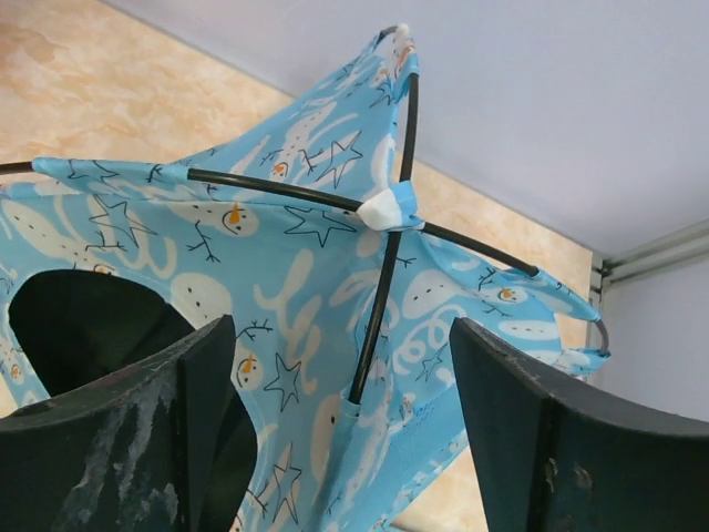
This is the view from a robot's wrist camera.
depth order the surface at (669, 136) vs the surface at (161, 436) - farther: The surface at (669, 136)
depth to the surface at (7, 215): 8 in
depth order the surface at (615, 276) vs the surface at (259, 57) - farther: The surface at (615, 276)
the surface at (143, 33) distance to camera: 17 in
